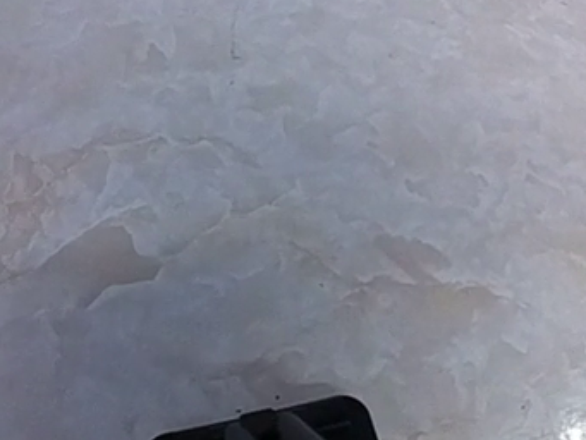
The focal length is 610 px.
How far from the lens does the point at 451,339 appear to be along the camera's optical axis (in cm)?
20.3

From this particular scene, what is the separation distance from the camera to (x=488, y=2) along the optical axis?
310 mm

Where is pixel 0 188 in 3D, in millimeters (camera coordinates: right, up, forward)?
(-113, 13, 217)

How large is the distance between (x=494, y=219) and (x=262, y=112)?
0.339 ft

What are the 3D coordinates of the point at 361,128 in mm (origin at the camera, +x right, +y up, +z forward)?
(28, 38, 249)

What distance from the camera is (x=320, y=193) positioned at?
0.752 ft

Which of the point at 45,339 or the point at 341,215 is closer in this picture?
the point at 45,339

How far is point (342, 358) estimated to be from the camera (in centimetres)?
19.6

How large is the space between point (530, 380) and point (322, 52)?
168 millimetres

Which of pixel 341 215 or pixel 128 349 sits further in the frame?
pixel 341 215

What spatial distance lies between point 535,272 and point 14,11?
0.882ft

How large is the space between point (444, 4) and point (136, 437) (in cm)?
25.7

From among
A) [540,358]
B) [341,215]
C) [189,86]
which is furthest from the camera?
[189,86]

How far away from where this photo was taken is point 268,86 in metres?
0.26

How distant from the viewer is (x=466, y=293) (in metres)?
0.21

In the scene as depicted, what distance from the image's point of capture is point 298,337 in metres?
0.20

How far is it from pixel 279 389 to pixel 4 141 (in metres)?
0.15

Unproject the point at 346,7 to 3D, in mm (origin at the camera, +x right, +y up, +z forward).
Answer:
(26, 106, 291)

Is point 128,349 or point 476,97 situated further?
point 476,97

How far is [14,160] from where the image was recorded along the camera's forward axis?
0.734 ft

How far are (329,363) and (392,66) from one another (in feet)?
0.48

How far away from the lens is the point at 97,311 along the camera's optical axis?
0.20 m

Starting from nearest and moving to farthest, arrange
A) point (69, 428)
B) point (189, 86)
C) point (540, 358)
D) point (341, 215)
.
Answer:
point (69, 428) → point (540, 358) → point (341, 215) → point (189, 86)
